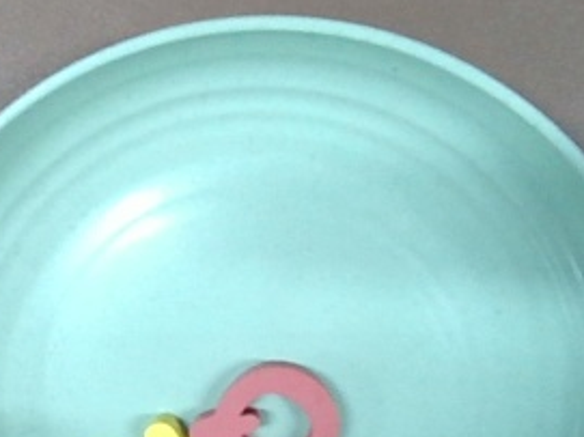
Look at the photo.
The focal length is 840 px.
Need depth of the pale mint green plate @ (488, 235) from the camera. In mm, please. Roughly is fine. It may not be in the frame, in which case answer "absent".
approximately 217 mm
Along the viewing direction, how far away is pixel (343, 54), in mm? Roughly is fine.
approximately 203 mm
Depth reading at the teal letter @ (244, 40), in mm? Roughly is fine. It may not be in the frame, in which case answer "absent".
absent
